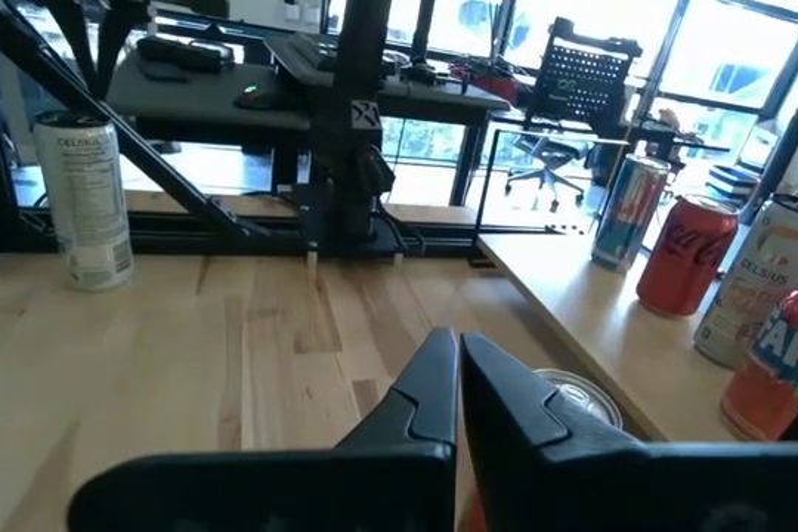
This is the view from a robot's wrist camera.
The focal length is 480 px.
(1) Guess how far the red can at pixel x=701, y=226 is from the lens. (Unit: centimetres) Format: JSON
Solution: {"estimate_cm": 46.4}
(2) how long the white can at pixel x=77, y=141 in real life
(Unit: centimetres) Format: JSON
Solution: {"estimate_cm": 16.1}
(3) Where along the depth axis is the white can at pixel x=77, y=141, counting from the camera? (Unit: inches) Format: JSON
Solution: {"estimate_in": 15.1}
